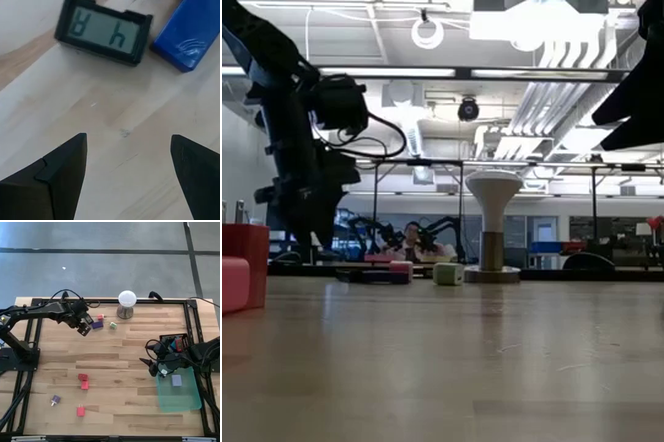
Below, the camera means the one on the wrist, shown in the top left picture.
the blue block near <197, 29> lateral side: right
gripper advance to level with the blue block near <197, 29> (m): 0.05
